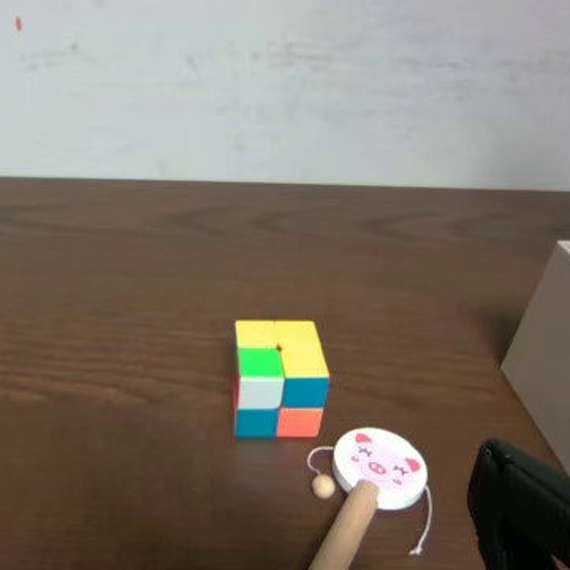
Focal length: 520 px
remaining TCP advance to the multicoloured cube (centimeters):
15.7
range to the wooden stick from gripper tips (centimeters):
18.0
